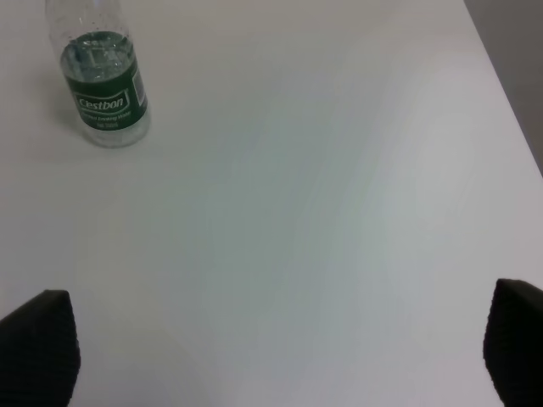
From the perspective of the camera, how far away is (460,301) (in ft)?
1.26

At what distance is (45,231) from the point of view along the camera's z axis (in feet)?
1.25

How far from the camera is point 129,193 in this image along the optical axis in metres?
0.41

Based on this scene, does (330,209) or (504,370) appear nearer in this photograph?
(504,370)

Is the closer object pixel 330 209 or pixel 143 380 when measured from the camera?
pixel 143 380

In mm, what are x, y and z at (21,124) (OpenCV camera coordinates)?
(-212, -67, 439)

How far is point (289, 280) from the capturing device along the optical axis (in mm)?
380

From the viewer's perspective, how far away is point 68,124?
1.462 feet

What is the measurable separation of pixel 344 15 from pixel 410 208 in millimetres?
270

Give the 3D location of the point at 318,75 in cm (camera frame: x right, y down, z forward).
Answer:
(4.6, -13.1, 52.5)

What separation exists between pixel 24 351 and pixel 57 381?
1.7cm

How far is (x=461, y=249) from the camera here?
16.30 inches

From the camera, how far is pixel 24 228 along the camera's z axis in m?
0.38

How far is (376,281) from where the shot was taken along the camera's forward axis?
1.273ft

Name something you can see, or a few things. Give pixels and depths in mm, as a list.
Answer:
- bottle [103, 85]: 381 mm

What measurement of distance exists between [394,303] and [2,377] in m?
0.32

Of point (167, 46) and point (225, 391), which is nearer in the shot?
point (225, 391)

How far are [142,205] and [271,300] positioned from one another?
126 millimetres
